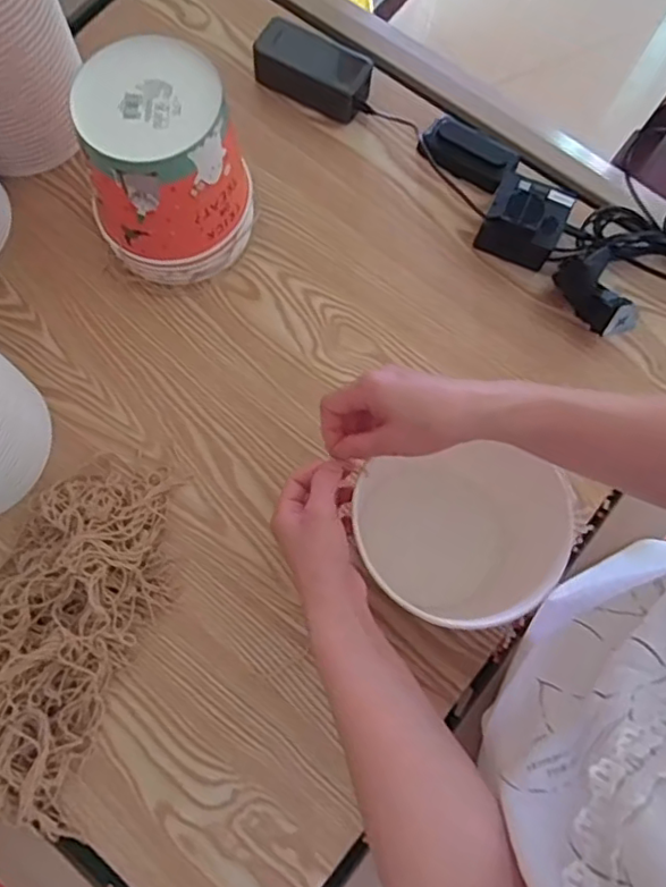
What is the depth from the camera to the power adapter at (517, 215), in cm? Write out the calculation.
Edges: (542, 183), (508, 262)
Real size parallel to the image plane ≈ 9.1 cm
Size in pixels = √((542 - 508)² + (262 - 183)²) = 86 px
Focal length ≈ 650 px
Distance = focal length × real size / size in pixels = 650 × 9.1 / 86 = 68.8 cm
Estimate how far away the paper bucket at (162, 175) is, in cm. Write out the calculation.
Edges: (123, 38), (199, 280)
Real size parallel to the image plane ≈ 24.6 cm
Size in pixels = √((199 - 123)² + (280 - 38)²) = 254 px
Distance = focal length × real size / size in pixels = 650 × 24.6 / 254 = 63.0 cm
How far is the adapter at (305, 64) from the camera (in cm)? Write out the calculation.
Edges: (253, 43), (367, 98)
Real size parallel to the image plane ≈ 14.3 cm
Size in pixels = √((367 - 253)² + (98 - 43)²) = 127 px
Distance = focal length × real size / size in pixels = 650 × 14.3 / 127 = 73.2 cm
